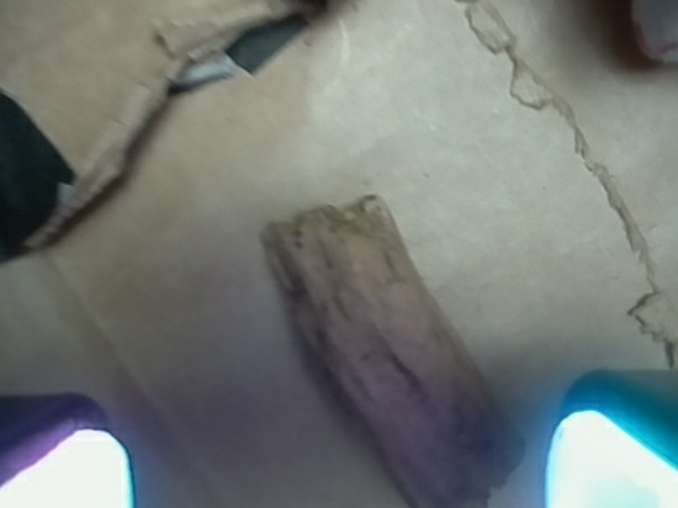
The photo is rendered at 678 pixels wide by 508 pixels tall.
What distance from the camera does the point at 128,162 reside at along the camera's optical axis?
0.098m

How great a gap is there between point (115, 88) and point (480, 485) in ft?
0.306

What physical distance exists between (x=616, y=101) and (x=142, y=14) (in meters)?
0.086

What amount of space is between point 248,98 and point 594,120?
0.203 ft

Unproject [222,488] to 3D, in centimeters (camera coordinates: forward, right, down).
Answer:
(10.2, -2.1, 4.4)

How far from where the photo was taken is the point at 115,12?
9.4 cm

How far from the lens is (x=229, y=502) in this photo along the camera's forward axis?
102 millimetres

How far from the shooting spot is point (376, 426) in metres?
0.090

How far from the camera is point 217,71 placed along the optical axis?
0.097 metres

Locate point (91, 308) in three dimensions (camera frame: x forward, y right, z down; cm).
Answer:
(10.0, -4.5, 1.0)

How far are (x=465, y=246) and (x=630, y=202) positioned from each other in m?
0.031

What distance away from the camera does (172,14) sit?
3.72 inches

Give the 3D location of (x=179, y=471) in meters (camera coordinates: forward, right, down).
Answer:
(0.102, -0.029, 0.041)

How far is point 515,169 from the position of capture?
0.099m

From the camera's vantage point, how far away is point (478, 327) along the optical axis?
0.331 feet

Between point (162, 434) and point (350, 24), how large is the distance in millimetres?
82

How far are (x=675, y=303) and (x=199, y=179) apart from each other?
0.291 feet

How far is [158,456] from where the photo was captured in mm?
101
